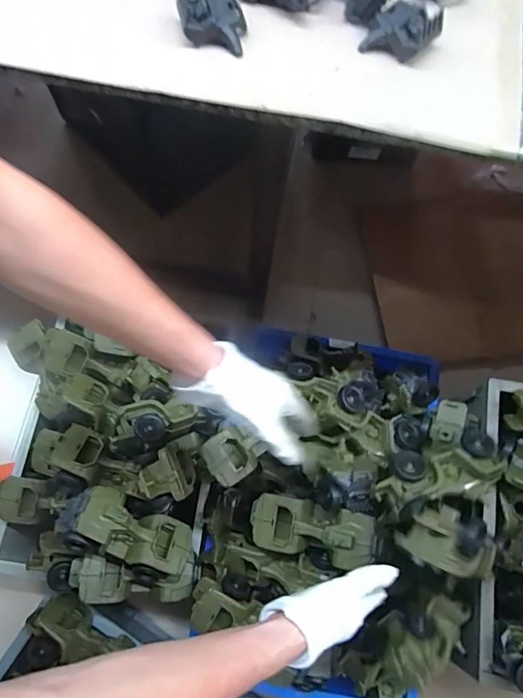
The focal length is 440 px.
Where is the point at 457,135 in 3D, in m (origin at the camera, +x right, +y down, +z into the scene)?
(0.161, -0.173, 0.375)

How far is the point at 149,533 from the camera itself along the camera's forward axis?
0.633 m

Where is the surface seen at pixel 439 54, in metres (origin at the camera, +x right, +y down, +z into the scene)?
(0.154, -0.252, 0.398)

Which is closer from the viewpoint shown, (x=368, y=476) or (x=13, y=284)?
(x=13, y=284)

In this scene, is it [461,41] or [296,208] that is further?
[296,208]

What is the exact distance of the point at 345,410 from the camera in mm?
653

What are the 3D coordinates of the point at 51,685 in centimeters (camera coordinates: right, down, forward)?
(-12.8, 20.6, 25.5)

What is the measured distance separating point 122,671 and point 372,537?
40.0 centimetres

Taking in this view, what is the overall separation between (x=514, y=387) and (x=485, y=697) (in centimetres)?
68.2

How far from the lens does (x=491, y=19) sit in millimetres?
426

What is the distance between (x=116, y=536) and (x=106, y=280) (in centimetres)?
45.2

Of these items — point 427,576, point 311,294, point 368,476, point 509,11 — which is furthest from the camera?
point 311,294

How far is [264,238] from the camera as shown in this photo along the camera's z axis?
0.806m

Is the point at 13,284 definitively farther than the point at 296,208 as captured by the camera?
No

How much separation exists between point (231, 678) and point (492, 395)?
56.8 centimetres

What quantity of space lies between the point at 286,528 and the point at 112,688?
0.402 meters

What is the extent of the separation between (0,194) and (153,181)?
1.846 ft

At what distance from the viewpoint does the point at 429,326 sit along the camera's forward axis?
42.22 inches

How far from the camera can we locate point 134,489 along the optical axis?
64.4 centimetres

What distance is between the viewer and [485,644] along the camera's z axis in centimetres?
56.8

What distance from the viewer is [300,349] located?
0.867 metres

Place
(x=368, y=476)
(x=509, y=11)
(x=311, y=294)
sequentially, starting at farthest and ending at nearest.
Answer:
1. (x=311, y=294)
2. (x=368, y=476)
3. (x=509, y=11)

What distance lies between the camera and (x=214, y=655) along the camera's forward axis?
0.324 metres
